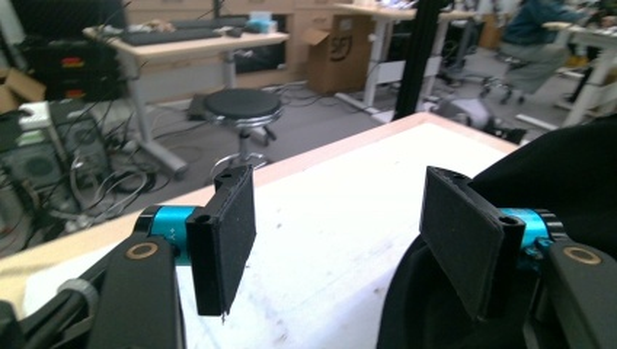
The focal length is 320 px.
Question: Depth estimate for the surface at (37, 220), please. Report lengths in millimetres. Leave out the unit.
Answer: 1188

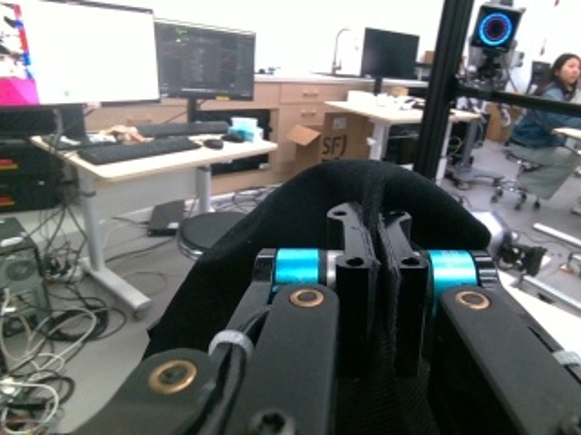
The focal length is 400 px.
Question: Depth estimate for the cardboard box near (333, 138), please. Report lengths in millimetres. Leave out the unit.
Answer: 2823

